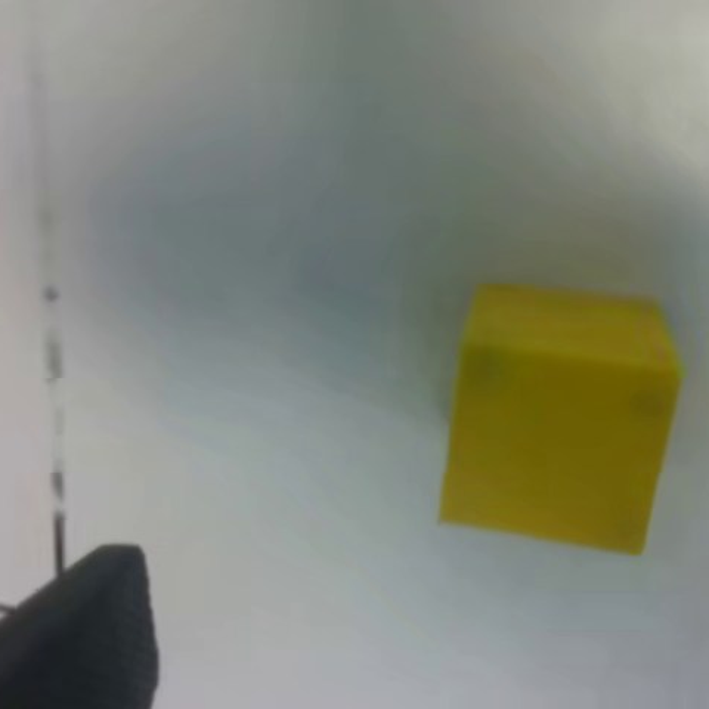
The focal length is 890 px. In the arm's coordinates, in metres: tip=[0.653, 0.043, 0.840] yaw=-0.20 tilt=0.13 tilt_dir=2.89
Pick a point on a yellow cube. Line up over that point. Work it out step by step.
Yellow cube: at (569, 375)
Spot straight below the gripper: (499, 416)
Offset right in the picture ≈ 0.012 m
Offset up in the picture ≈ 0.010 m
Picture right, in the arm's axes = (cos(yaw), sin(yaw)) = (cos(-0.20), sin(-0.20)) = (0.980, -0.199)
Picture up, in the arm's axes = (-sin(yaw), cos(yaw)) = (0.199, 0.980)
Move = offset right * picture right + offset up * picture up = 0.012 * (0.980, -0.199) + 0.010 * (0.199, 0.980) = (0.014, 0.007) m
New position = tip + move = (0.653, 0.043) + (0.014, 0.007) = (0.667, 0.050) m
Length of the move = sqrt(0.014^2 + 0.007^2) = 0.016 m
Lined up before the move (within 0.02 m)? 0.016 < 0.02, so yes
